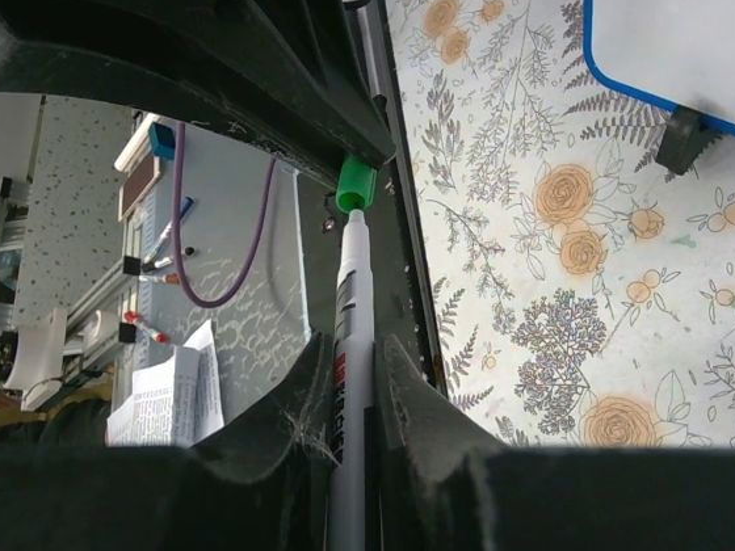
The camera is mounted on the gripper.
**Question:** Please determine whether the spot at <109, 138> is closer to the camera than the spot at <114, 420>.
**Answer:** nope

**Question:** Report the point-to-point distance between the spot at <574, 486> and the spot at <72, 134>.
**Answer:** ~269.9 cm

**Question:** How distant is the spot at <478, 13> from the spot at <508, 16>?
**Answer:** ~3.2 cm

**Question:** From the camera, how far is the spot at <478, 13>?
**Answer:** ~44.7 cm

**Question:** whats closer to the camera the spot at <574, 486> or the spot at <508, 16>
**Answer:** the spot at <574, 486>

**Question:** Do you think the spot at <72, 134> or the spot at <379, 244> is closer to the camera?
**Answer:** the spot at <379, 244>

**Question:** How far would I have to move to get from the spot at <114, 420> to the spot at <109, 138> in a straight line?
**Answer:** ~198.3 cm

